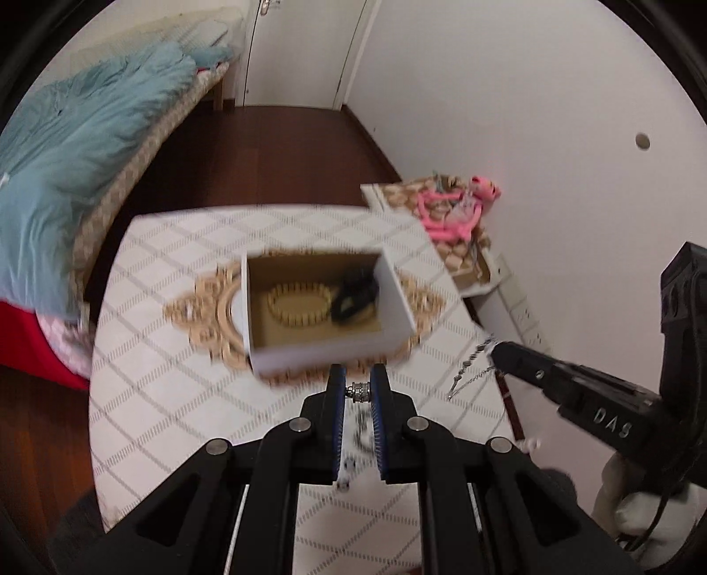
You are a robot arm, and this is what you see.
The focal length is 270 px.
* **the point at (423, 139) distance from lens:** 43 inches
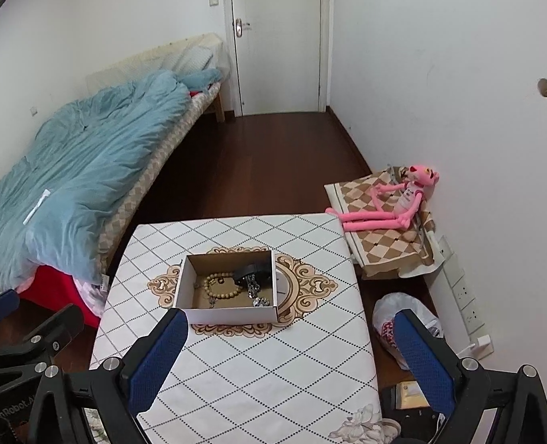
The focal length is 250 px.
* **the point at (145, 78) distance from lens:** 62 inches
